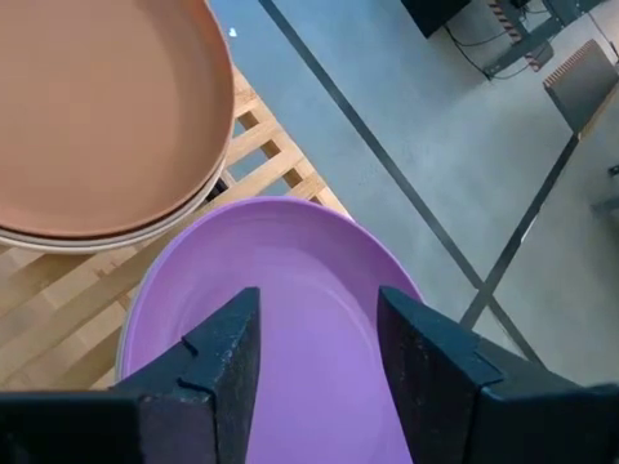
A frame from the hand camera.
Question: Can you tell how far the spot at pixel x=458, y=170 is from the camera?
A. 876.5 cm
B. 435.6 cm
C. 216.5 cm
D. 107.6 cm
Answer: C. 216.5 cm

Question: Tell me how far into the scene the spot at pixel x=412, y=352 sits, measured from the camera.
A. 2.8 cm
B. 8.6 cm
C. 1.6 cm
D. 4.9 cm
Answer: B. 8.6 cm

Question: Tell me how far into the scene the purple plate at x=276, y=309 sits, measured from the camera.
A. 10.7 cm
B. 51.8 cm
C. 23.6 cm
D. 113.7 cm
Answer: C. 23.6 cm

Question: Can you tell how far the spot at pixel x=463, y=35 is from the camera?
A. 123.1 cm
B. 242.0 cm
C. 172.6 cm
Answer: B. 242.0 cm

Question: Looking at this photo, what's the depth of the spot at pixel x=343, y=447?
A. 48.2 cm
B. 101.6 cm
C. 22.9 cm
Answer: C. 22.9 cm

